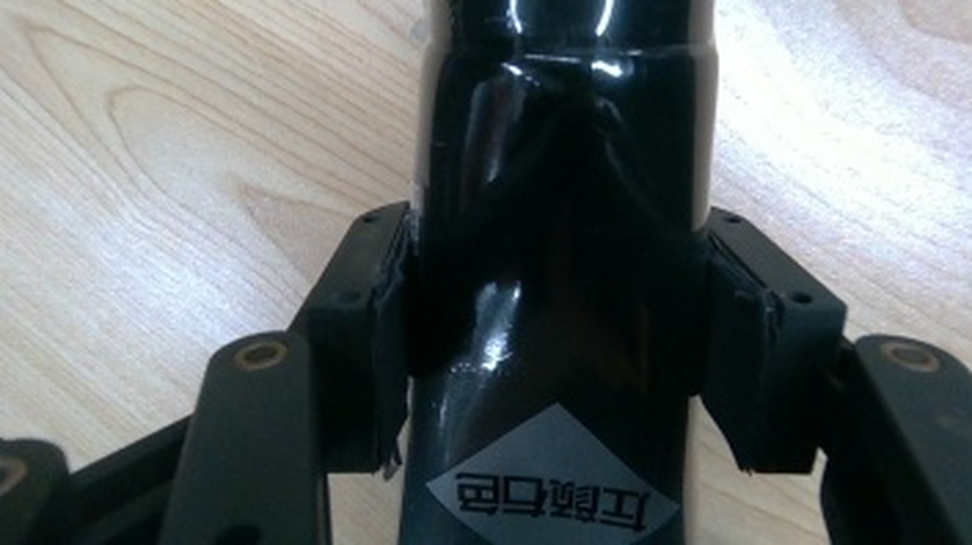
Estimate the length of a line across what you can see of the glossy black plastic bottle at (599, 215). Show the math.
Physical size: about 3.9 cm
Opposite edges: (414, 208), (702, 220)
Size in the image = sqrt((702 - 414)^2 + (220 - 208)^2) = 288 px
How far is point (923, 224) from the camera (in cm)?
13.4
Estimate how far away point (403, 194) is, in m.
0.147
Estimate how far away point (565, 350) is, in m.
0.076
